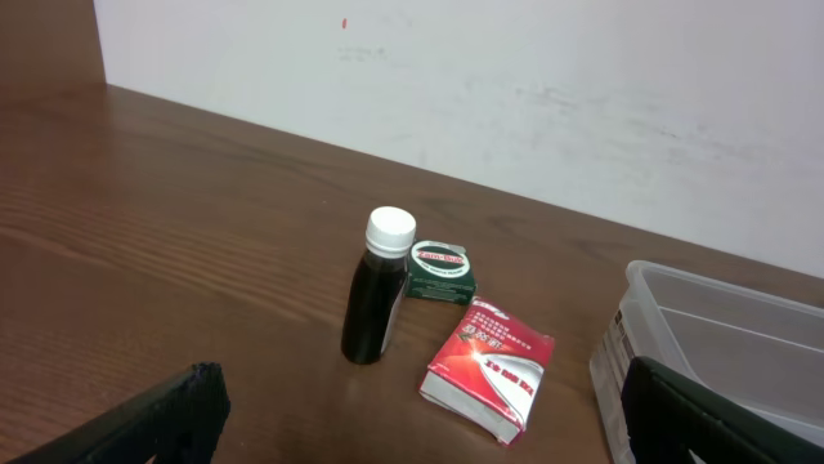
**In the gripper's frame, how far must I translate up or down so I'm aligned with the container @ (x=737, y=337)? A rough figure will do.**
It's 137 millimeters down.

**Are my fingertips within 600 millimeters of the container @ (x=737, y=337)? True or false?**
true

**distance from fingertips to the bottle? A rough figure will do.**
Something like 173 millimeters.

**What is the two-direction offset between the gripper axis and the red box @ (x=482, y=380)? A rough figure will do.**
It's 43 millimeters right and 131 millimeters down in the gripper's frame.

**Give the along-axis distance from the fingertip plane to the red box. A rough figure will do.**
Estimated 129 millimeters.

